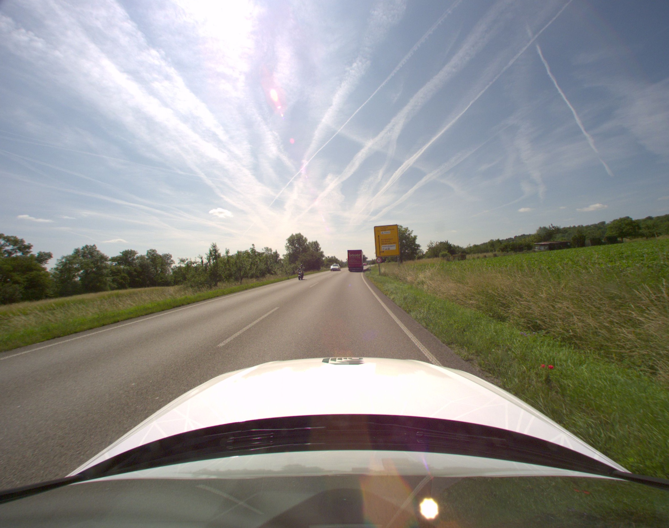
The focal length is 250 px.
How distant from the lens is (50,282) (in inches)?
117

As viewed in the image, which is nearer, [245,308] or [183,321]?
[183,321]

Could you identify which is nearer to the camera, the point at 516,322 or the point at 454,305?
the point at 516,322

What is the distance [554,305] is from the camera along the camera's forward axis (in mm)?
5139

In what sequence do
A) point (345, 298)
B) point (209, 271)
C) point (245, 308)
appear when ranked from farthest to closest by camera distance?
point (209, 271) > point (345, 298) > point (245, 308)

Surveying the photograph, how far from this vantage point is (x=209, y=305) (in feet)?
33.2

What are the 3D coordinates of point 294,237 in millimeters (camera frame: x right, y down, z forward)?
(-12140, -6648, 68123)

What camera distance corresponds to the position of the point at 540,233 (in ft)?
193

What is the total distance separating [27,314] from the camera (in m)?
2.75

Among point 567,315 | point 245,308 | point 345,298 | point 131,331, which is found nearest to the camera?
point 567,315

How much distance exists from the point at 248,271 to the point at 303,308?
26.7 m

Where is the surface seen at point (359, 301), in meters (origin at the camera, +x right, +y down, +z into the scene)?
(0.83, 1.55, 10.16)

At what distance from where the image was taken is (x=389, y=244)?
26411mm

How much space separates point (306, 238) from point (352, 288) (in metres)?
57.6

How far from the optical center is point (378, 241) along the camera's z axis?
2655 cm

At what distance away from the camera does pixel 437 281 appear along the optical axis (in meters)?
11.2

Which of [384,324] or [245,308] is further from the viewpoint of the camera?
[245,308]

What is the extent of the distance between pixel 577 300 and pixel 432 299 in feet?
11.5

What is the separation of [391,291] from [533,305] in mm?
6931

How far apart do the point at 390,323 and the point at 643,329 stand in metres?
4.11

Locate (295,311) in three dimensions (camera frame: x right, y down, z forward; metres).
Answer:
(-1.40, 1.56, 8.11)

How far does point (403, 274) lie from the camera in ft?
63.2

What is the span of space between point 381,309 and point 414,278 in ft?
29.5
